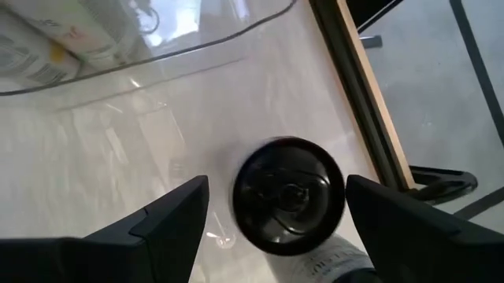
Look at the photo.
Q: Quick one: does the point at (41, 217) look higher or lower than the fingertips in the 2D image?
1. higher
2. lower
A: 2
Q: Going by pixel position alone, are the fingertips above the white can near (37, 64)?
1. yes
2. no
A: 2
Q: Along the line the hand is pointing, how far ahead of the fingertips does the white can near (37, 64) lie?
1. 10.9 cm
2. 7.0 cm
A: 1
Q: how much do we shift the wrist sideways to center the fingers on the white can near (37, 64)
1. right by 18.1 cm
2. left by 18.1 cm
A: 2
